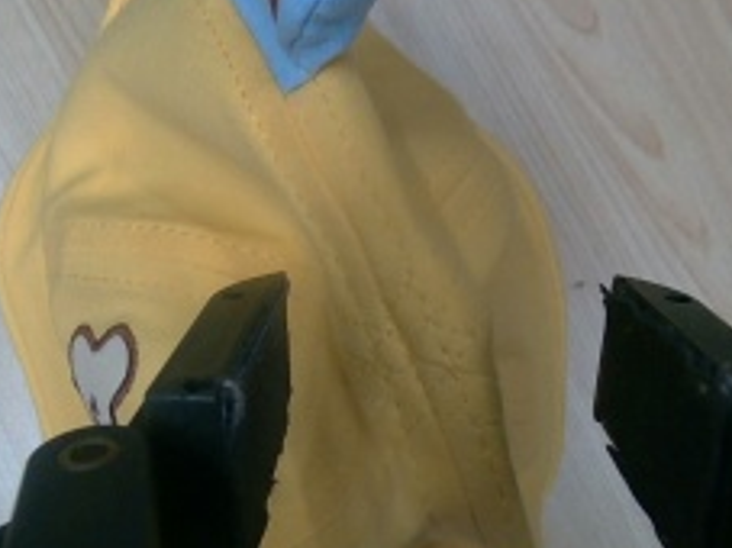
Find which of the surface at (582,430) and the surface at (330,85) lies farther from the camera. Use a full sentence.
Between the surface at (582,430) and the surface at (330,85), the more distant from the lens is the surface at (582,430).
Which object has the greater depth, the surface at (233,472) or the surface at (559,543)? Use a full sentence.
Comparing the surface at (559,543) and the surface at (233,472), the more distant object is the surface at (559,543).
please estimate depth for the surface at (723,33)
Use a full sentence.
The surface at (723,33) is at a depth of 26.1 cm.
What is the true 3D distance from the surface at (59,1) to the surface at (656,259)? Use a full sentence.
Taking depth into account, the surface at (59,1) and the surface at (656,259) are 21.9 cm apart.
